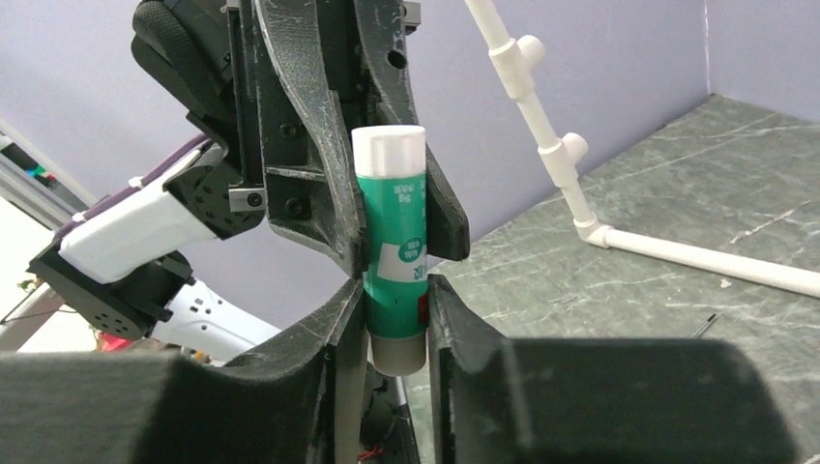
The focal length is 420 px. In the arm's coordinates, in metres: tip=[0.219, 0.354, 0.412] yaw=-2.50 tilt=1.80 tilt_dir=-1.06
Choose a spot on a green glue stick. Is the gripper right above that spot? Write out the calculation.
Green glue stick: pixel (388, 145)
Going straight down, the gripper lands at: (401, 282)
Gap right in the image: about 0.026 m, after correcting for the viewing angle (in raw pixels, the point is left of the landing spot)
Gap up in the image: about -0.009 m, after correcting for the viewing angle (in raw pixels, the point is above the landing spot)
Image right, in the arm's axes = (cos(yaw), sin(yaw)) = (cos(-2.50), sin(-2.50)) = (-0.801, -0.598)
Image up, in the arm's axes = (-sin(yaw), cos(yaw)) = (0.598, -0.801)
Move = gap right * image right + gap up * image up = 0.026 * (-0.801, -0.598) + (-0.009) * (0.598, -0.801) = (-0.026, -0.008) m
Goal = tip + move = (0.219, 0.354) + (-0.026, -0.008) = (0.193, 0.346) m
Length of the move = sqrt((-0.026)^2 + (-0.008)^2) = 0.027 m
Lined up (within 0.02 m)? 0.027 >= 0.02, so no
